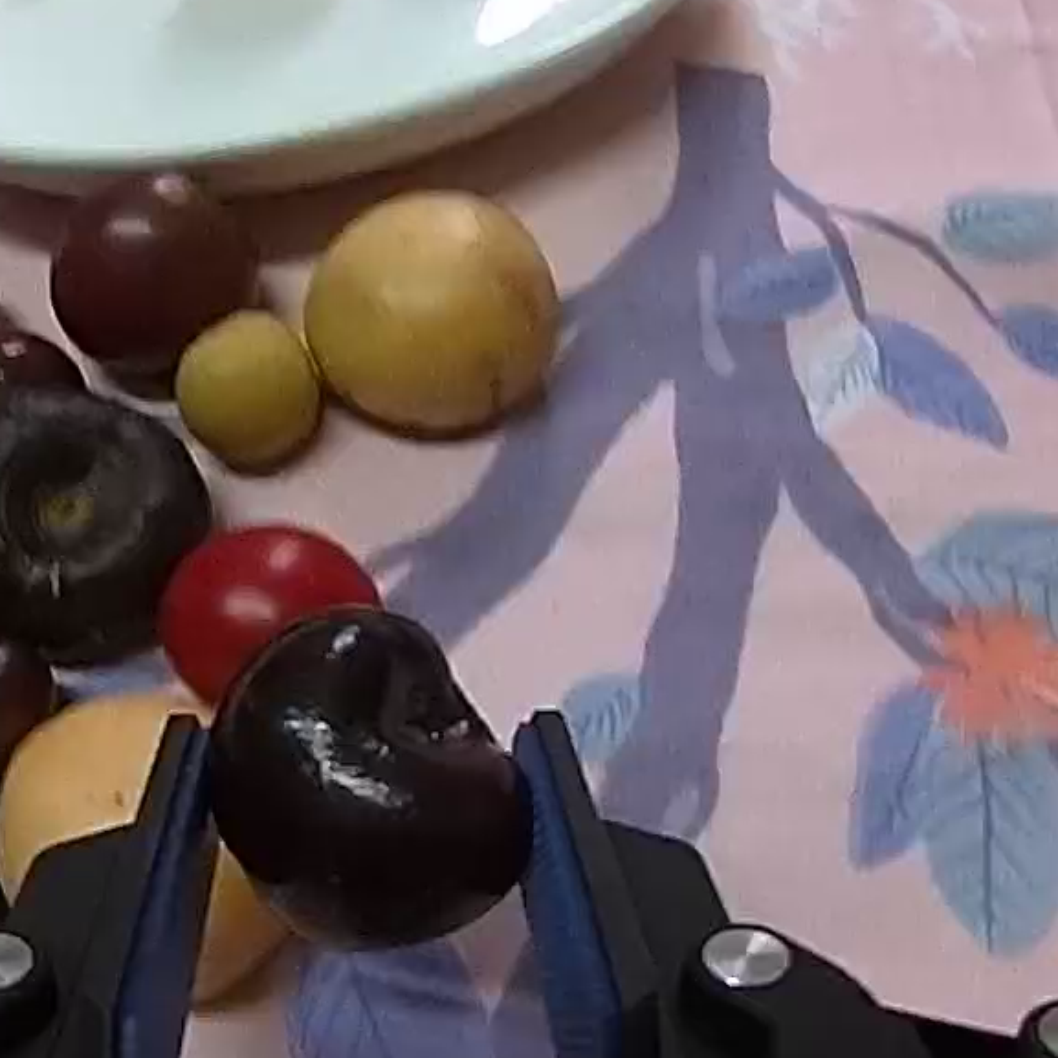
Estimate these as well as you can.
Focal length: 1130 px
### I need the oval white plate at (15, 55) at the pale yellow-tan round fruit at (433, 312). Do I move it left or right in the picture?
right

### The pale yellow-tan round fruit at (433, 312) narrower than 20 millimeters?
No

### Does the pale yellow-tan round fruit at (433, 312) need to move down or up in the image so that it reaches the oval white plate at (15, 55)?
up

### relative to the camera, is the oval white plate at (15, 55) farther or closer than the pale yellow-tan round fruit at (433, 312)?
farther

